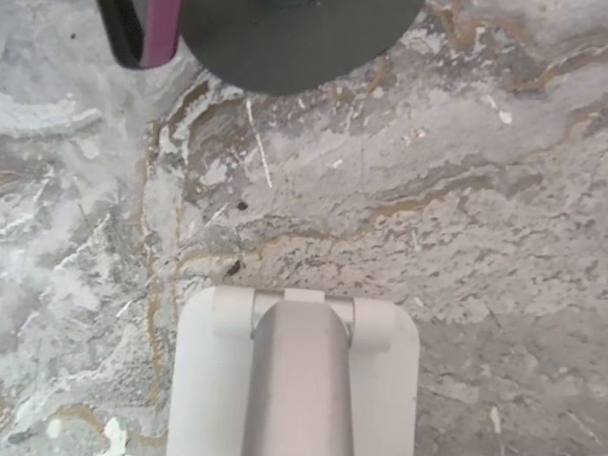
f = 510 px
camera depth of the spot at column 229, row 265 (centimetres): 14.9
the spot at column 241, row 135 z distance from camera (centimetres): 15.6
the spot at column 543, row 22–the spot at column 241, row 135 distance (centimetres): 9.4
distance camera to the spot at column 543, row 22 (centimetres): 16.0
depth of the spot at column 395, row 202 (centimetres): 15.1
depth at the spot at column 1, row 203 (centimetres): 15.5
